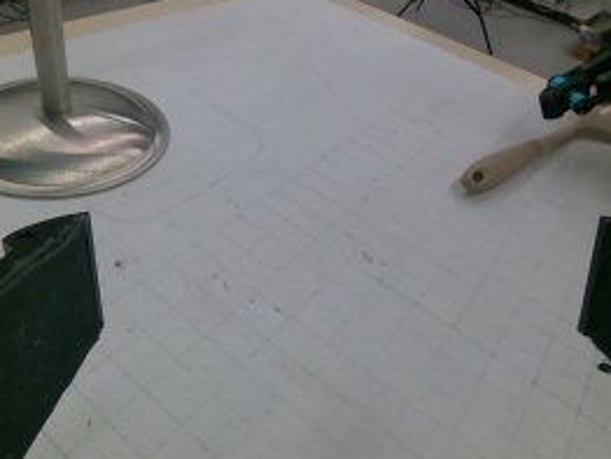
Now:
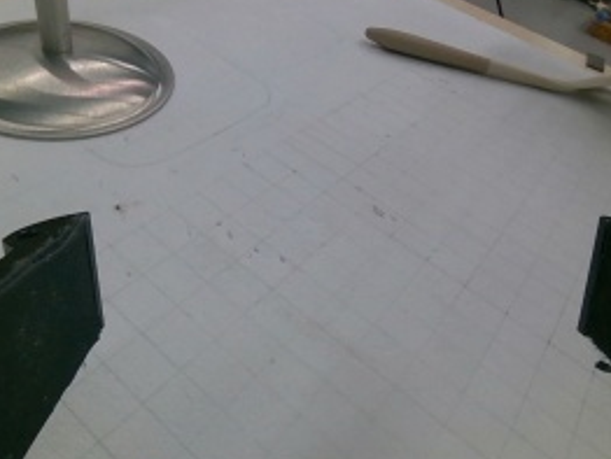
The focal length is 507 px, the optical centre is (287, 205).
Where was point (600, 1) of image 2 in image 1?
[583, 24]
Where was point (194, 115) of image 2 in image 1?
[189, 167]
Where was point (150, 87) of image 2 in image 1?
[147, 140]
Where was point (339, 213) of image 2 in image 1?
[330, 260]
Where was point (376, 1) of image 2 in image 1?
[362, 43]
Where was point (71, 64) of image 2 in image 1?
[70, 121]
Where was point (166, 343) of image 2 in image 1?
[167, 398]
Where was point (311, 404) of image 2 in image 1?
[307, 454]
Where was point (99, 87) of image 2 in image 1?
[98, 143]
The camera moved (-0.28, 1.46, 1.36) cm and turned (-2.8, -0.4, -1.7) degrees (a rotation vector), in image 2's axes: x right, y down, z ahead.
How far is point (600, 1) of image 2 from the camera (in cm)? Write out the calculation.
Match in image 1: (583, 24)
Lens distortion: small
Without the rotation = (583, 24) rotated by (2.8, 0.4, 1.7) degrees = (599, 4)
Disparity in y = 4 - 1 = 3 px, too small to triangulate
Depth ~ 290.1 cm
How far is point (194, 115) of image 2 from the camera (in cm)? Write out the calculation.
Match in image 1: (189, 167)
Lens distortion: small
Without the rotation = (189, 167) rotated by (2.8, 0.4, 1.7) degrees = (194, 139)
Disparity in y = 139 - 115 = 24 px
Pixels from centre = 139 - 205 = -66 px
Depth = (focal length * move down - pixels from centre * move ahead) / disparity = (507 * 1.46 - (-66) * 1.36) / 24 = (740.22 - (-89.76)) / 24 = 829.98 / 24 = 34.6 cm
